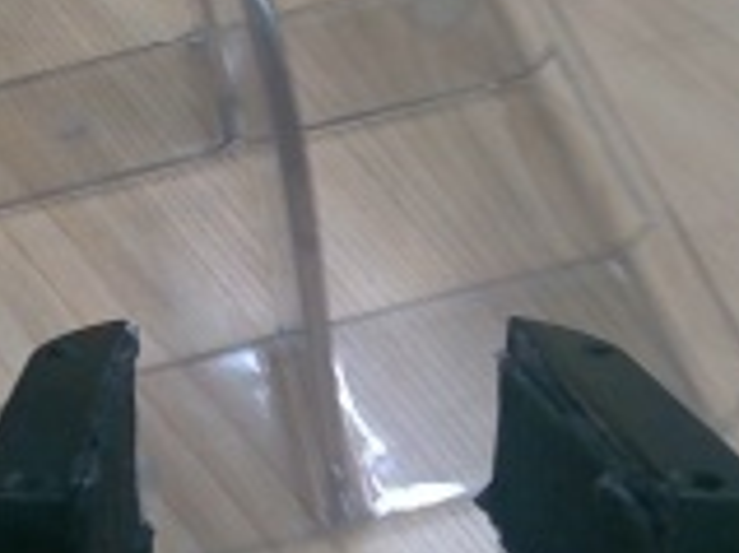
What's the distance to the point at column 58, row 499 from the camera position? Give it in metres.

around 0.069 m

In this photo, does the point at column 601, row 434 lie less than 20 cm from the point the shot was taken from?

yes

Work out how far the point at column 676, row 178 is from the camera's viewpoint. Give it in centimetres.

around 24.4 cm

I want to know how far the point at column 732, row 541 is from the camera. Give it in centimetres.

around 7.5 cm

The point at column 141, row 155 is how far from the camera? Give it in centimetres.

around 25.1 cm

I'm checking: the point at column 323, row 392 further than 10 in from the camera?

no

